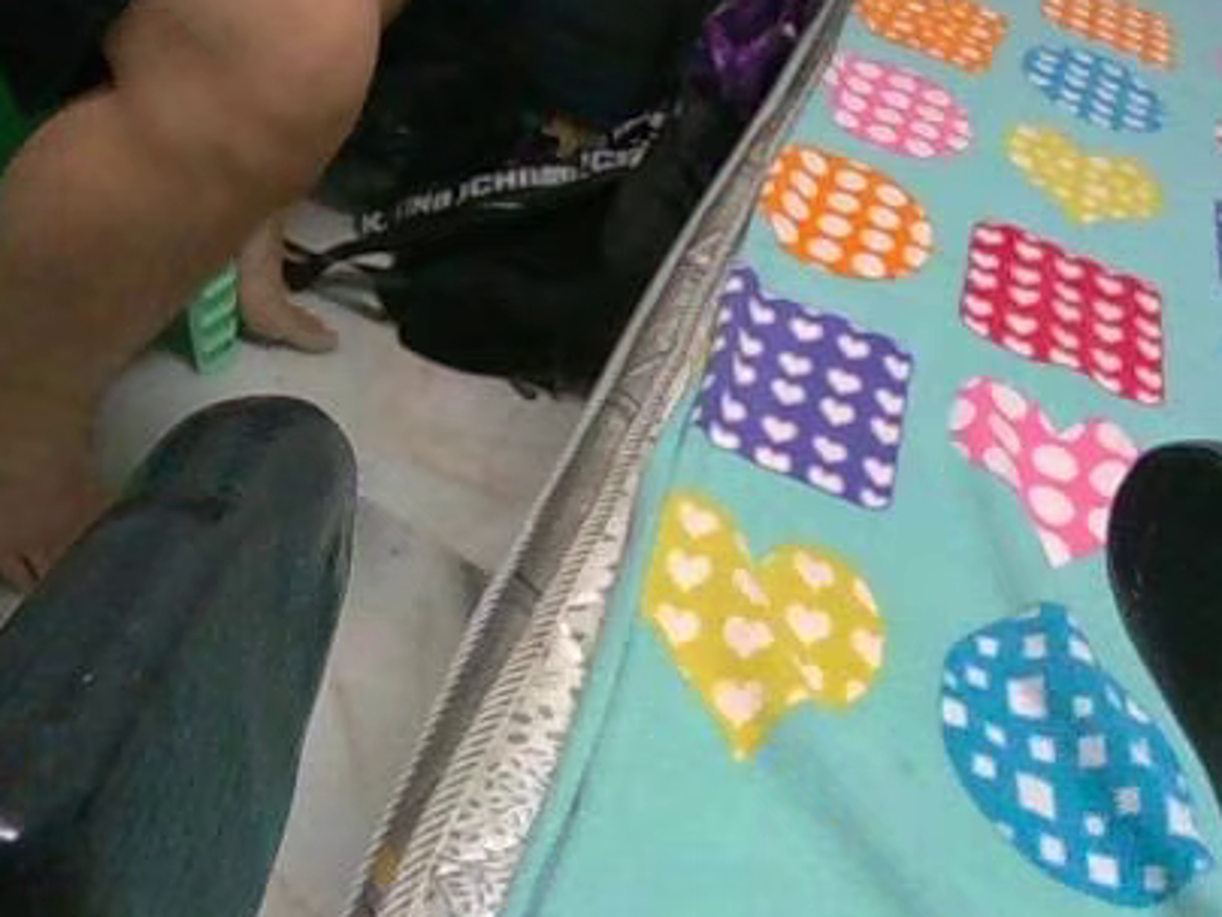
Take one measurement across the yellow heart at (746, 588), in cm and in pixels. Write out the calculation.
Real span ≈ 12.0 cm
Endpoints: (684, 495), (825, 706)
Span in the image = √((825 - 684)² + (706 - 495)²) = 254 px
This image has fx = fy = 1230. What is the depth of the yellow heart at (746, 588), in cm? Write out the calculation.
Distance from the camera = focal length · real span / span in the image = 1230 · 12.0 / 254 = 58.1 cm
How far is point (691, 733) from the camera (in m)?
0.49
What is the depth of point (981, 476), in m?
0.66
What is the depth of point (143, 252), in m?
0.64
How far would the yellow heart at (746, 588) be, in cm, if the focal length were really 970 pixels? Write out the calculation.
Distance from the camera = focal length · real span / span in the image = 970 · 12.0 / 254 = 45.8 cm
